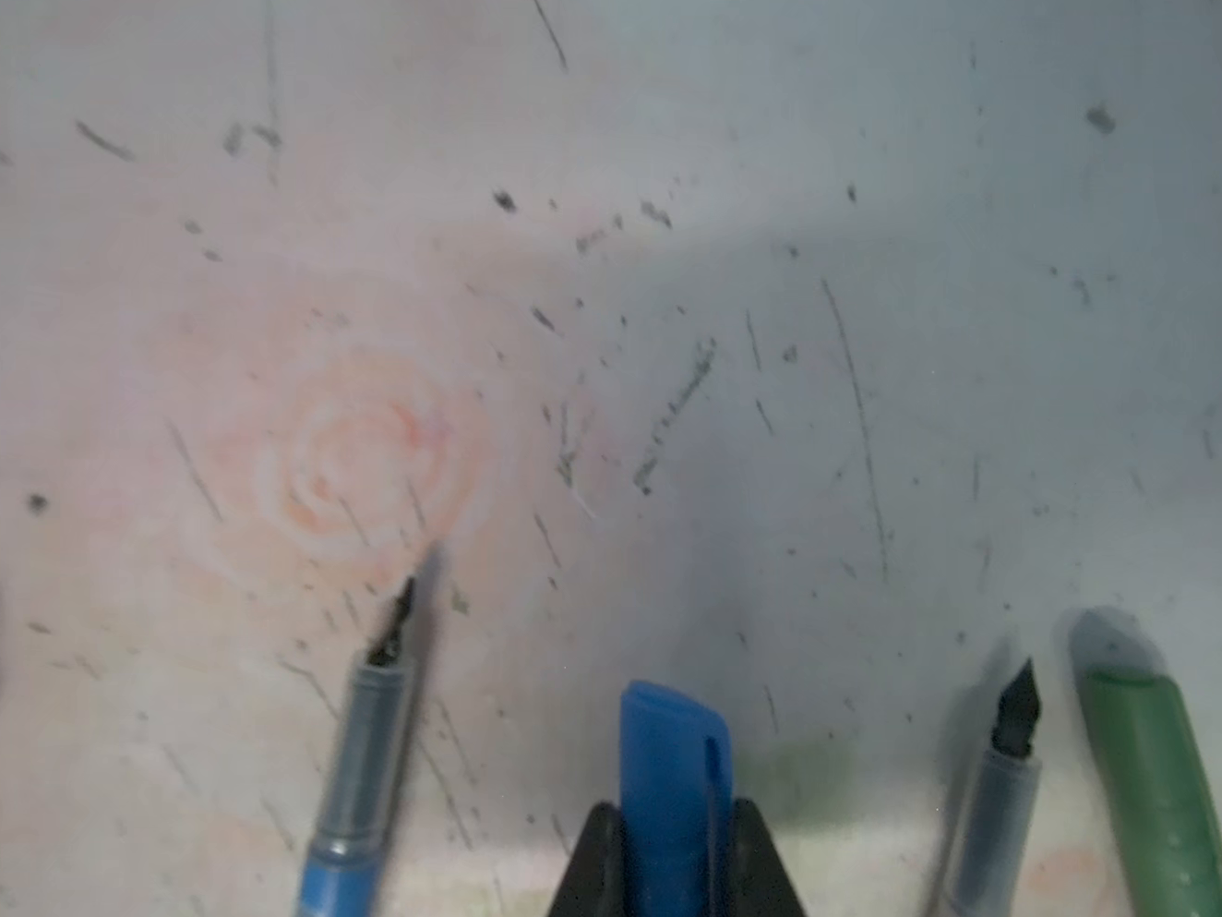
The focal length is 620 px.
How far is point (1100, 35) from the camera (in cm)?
11.3
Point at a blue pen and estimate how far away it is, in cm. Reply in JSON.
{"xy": [348, 788], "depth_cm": 10.4}
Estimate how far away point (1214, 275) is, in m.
0.113
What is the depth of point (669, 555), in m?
0.111
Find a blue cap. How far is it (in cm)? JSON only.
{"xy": [670, 760], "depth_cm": 8.8}
